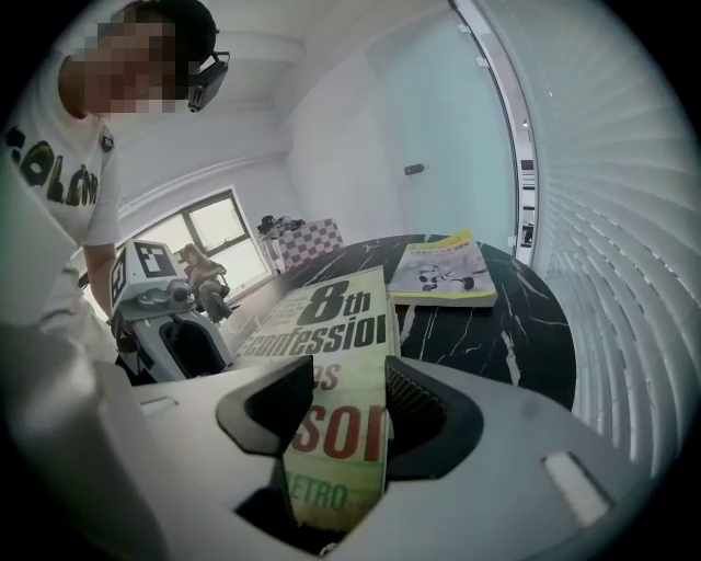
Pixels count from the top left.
Question: Estimate the distance from the camera to the yellow book at 445,273. I need it in centimeters. A rough figure will do. Use a full sentence.
Answer: The yellow book at 445,273 is at a depth of 30 cm.

Question: Estimate the distance from the camera to the surface at 457,245. I need it in centimeters. A rough figure will do. Use a full sentence.
Answer: The surface at 457,245 is at a depth of 36 cm.

Question: Estimate the distance from the camera to the surface at 457,174. I need it in centimeters. A rough figure will do. Use a full sentence.
Answer: The surface at 457,174 is at a depth of 108 cm.

Question: Estimate the distance from the camera to the surface at 468,203. I need it in centimeters. A rough figure will do. Use a full sentence.
Answer: The surface at 468,203 is at a depth of 114 cm.

Question: Estimate the distance from the camera to the surface at 275,294. I need it in centimeters. A rough figure will do. Use a full sentence.
Answer: The surface at 275,294 is at a depth of 50 cm.

Question: Estimate the distance from the camera to the surface at 405,382. I need it in centimeters. A rough figure will do. Use a full sentence.
Answer: The surface at 405,382 is at a depth of 8 cm.

Question: Say the depth of the surface at 229,178. I need it in centimeters. A rough figure will do. Use a full sentence.
Answer: The photo places the surface at 229,178 at a depth of 214 cm.

Question: The surface at 489,241 to the yellow book at 445,273, how far? I need it in centimeters. A rough figure will do. Use a full sentence.
Answer: The actual distance between the surface at 489,241 and the yellow book at 445,273 is close to 136 cm.

